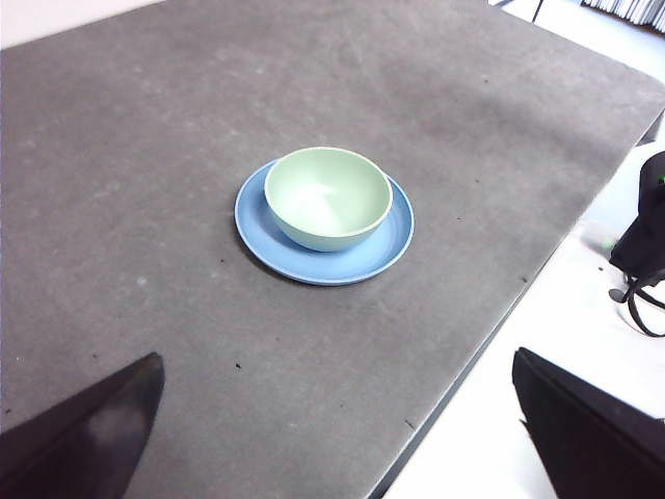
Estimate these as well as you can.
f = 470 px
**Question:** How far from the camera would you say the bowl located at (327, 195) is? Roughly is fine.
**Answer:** Depth: 56 cm.

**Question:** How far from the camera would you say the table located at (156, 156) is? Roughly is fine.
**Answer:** Depth: 59 cm.

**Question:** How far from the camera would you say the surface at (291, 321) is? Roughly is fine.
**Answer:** Depth: 46 cm.

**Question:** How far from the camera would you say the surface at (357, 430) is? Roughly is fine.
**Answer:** Depth: 40 cm.

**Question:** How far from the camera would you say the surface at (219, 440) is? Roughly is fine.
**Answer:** Depth: 38 cm.

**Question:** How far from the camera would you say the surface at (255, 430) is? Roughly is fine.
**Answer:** Depth: 39 cm.

